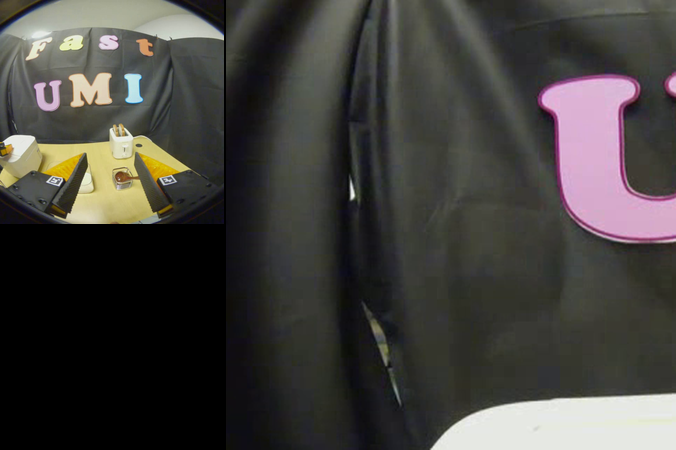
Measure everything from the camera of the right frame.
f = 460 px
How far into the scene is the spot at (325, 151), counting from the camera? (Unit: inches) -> ~24.0 inches
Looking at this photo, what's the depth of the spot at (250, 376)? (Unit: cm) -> ~49.1 centimeters
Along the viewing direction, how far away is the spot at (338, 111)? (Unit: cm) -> ~62.8 centimeters
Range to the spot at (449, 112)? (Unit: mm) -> ~647 millimeters
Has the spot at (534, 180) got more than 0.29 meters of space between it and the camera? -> Yep
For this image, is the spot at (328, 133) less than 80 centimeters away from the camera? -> Yep
